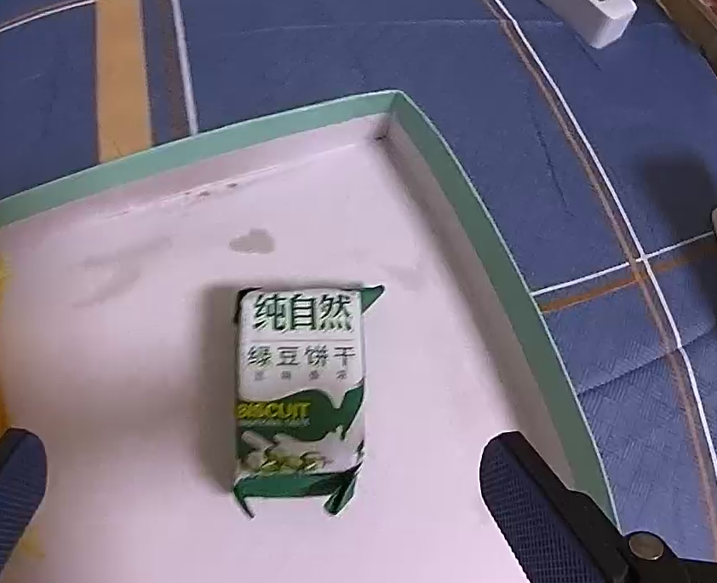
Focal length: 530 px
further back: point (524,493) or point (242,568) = Point (242,568).
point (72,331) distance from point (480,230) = 16 cm.
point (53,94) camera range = 22 cm.
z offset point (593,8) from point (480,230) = 8 cm.
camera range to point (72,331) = 18 cm.
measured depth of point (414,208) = 22 cm.
